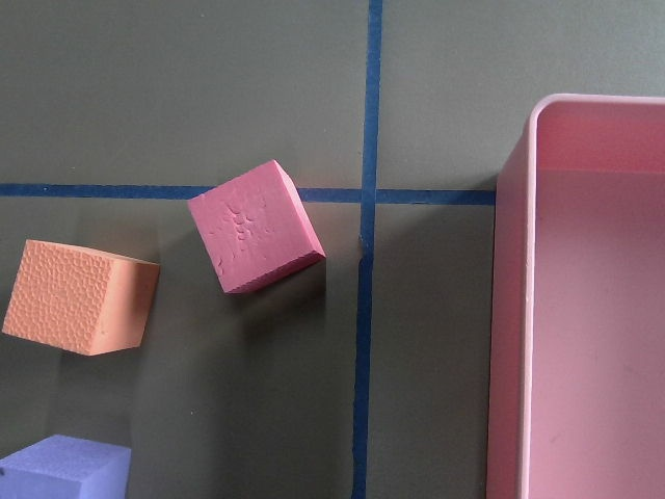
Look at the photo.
Operator: If I'm looking through this camera, how far away is pixel (x=610, y=48)? (in cm) No need to be exact. Tell me briefly.
Robot: Pixel (x=610, y=48) sits about 33 centimeters away.
Operator: distance from camera to pixel (x=71, y=184)? (in cm) No need to be exact. Tell me briefly.
Robot: About 36 centimeters.
Operator: Estimate depth: pixel (x=69, y=19). (in cm) No need to be exact. Tell me briefly.
Robot: I'd estimate 38 centimeters.
Operator: Give me the depth of pixel (x=245, y=316). (in cm) No need to be exact. Tell me briefly.
Robot: I'd estimate 34 centimeters.
Operator: Distance of pixel (x=357, y=164) from the lens? (in cm) No need to be exact. Tell me briefly.
Robot: I'd say 34 centimeters.
